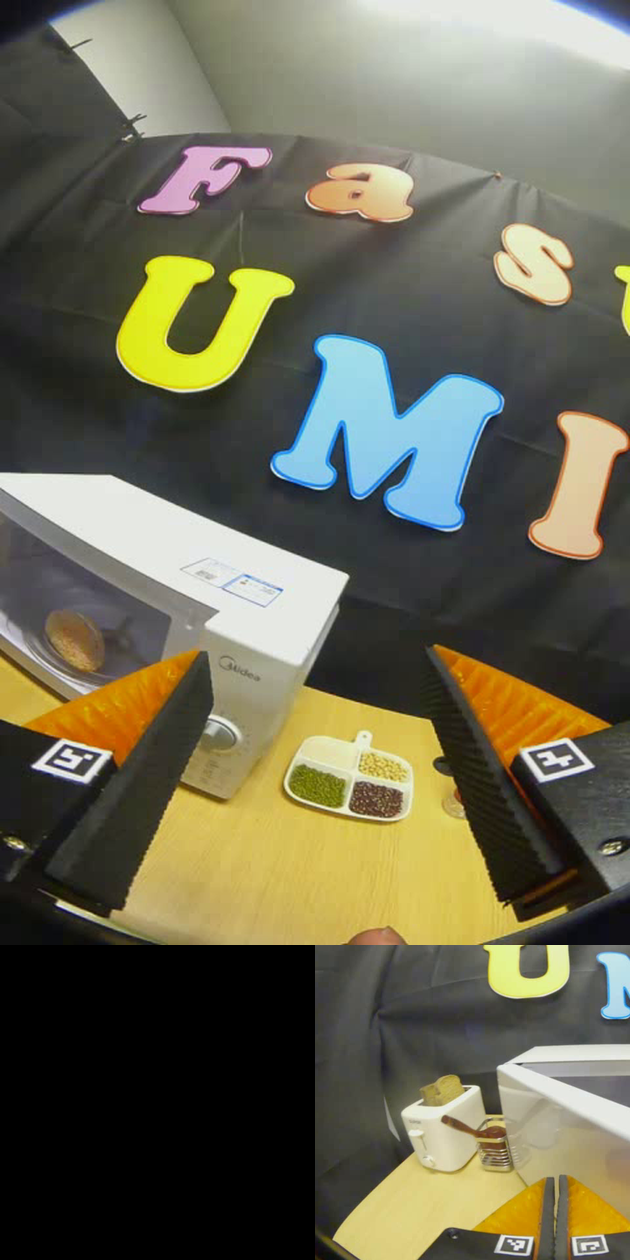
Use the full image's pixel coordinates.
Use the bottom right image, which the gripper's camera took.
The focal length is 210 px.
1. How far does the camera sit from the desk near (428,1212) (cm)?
37.5 centimetres
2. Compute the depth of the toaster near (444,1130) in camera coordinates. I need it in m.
0.458 metres
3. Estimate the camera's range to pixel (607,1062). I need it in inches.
10.6 inches
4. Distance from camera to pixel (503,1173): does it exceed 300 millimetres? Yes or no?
yes
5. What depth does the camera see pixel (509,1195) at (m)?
0.390 metres
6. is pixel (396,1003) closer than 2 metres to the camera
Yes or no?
yes
